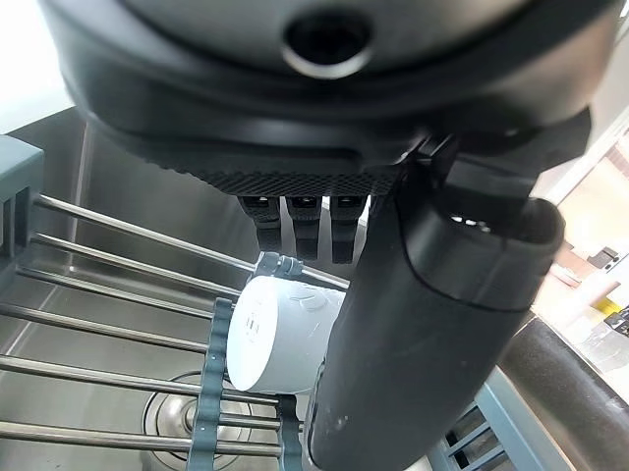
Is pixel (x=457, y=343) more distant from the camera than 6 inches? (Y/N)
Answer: N.
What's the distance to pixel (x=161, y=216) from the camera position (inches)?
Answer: Approximately 12.3 inches.
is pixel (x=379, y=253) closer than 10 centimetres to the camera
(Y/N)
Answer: Y.
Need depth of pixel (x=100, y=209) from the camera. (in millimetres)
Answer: Around 294 millimetres.
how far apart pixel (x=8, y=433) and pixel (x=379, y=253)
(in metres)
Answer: ~0.175 metres
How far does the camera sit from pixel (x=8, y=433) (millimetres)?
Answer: Depth: 122 millimetres.
